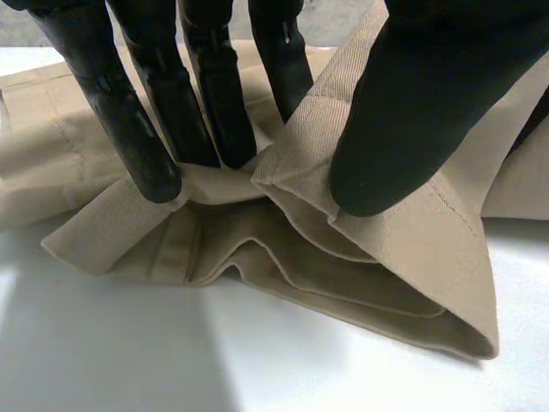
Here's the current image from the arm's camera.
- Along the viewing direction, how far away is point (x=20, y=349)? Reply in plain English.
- Approximately 22.3 centimeters.
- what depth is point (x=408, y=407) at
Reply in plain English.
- 22.9 centimeters.
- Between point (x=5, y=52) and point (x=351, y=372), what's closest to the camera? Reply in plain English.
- Point (x=351, y=372), I think.
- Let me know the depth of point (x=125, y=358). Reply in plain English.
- Depth: 22.9 centimeters.
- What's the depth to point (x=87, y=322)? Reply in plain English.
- Roughly 24.1 centimeters.
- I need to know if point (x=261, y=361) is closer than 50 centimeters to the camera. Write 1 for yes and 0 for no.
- 1
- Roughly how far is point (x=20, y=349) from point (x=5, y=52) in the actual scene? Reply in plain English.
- About 49.0 centimeters apart.
